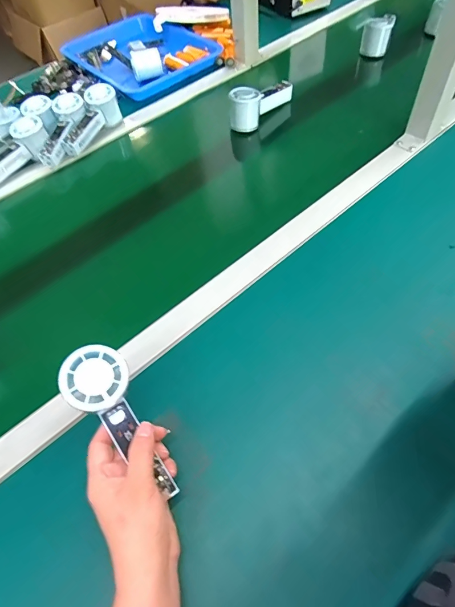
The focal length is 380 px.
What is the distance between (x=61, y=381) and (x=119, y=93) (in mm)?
676

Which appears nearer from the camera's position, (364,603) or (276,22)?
(364,603)

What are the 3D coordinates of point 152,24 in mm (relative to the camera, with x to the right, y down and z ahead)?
(-188, -700, 951)

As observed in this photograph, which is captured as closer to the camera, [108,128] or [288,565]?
[288,565]

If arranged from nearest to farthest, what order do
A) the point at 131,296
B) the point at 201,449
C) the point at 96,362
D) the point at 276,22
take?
the point at 96,362
the point at 201,449
the point at 276,22
the point at 131,296

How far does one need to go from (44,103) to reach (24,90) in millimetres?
246

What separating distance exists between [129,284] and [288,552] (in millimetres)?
1037

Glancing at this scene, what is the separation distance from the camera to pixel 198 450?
38.8cm

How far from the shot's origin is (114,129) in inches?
29.79

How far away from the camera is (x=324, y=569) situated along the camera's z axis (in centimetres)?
32.7

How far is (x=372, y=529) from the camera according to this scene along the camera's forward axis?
0.342 metres

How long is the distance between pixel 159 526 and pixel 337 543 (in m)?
0.159

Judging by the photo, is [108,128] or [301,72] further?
[301,72]

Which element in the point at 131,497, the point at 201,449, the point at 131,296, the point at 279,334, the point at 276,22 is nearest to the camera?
the point at 131,497

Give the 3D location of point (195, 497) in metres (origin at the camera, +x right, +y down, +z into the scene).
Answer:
(-0.030, 0.182, 0.356)

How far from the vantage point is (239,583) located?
0.322 metres

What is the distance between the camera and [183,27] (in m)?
0.897

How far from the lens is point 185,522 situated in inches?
13.61

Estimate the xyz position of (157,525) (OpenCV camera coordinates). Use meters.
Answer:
(-0.056, 0.178, 0.303)

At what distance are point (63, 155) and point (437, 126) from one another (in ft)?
2.121

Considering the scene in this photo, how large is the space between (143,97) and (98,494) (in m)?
0.774

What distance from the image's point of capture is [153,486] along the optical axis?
0.312m

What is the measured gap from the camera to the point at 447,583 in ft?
0.803
